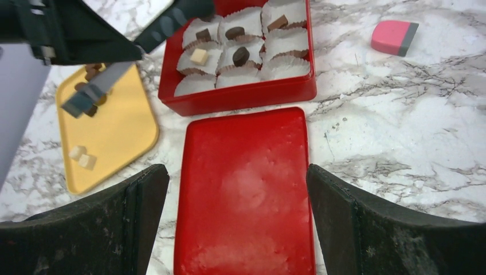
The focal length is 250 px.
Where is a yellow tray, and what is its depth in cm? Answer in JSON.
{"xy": [117, 134], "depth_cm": 49.3}
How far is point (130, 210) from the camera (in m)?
0.10
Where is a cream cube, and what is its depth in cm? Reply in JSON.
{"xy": [199, 55], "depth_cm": 46.3}
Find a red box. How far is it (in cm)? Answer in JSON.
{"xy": [296, 89], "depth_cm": 35.1}
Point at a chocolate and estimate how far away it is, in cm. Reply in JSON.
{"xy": [242, 54], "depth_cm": 43.2}
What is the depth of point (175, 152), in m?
0.43
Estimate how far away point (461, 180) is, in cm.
28.5
